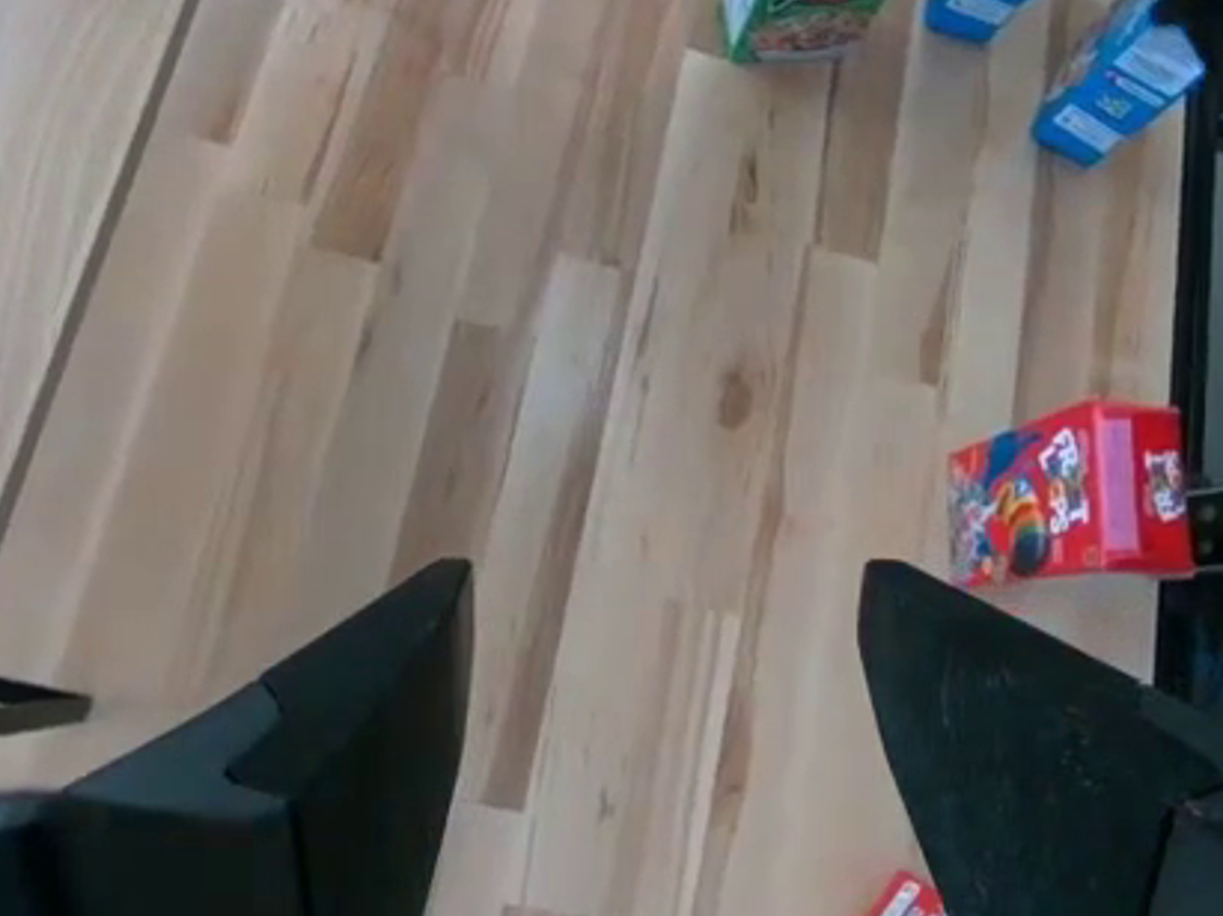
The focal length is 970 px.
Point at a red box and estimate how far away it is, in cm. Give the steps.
Pixel: (1066, 489)
Endpoints: (1064, 412), (1072, 573)
Apparent span = sqrt((1072 - 1064)**2 + (573 - 412)**2) = 161 px
Real span ~ 7.1 cm
Depth = focal length * real span / apparent span = 970 * 7.1 / 161 = 42.8 cm
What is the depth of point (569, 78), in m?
0.541
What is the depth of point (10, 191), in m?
0.334
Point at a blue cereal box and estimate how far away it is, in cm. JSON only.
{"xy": [1132, 72], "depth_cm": 50.3}
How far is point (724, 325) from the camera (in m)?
0.522
